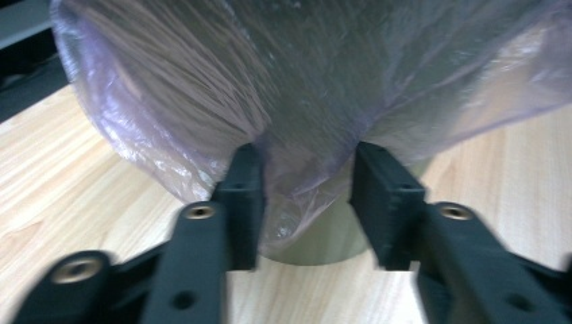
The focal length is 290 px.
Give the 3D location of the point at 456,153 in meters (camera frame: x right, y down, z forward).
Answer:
(0.159, -0.008, 0.271)

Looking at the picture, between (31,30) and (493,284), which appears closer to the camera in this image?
(493,284)

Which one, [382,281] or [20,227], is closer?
[382,281]

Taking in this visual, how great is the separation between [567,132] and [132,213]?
407 mm

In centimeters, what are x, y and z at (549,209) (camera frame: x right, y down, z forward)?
(20.4, 3.7, 22.5)

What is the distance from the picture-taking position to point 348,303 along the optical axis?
0.190m

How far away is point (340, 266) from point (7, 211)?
0.294 m

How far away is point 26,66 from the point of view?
5.751ft

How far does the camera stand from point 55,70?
1.770 metres

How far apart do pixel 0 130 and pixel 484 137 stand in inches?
21.00

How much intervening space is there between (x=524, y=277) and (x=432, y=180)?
217 millimetres

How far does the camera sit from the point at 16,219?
253 millimetres

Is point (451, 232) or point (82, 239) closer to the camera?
point (451, 232)

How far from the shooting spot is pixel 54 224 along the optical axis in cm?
24.7

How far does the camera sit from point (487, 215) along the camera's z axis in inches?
8.86

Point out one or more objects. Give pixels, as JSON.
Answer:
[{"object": "bag", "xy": [304, 101]}, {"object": "bin wall", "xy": [316, 243]}]

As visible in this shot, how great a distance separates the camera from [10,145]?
1.059ft

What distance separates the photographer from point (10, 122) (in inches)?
13.90
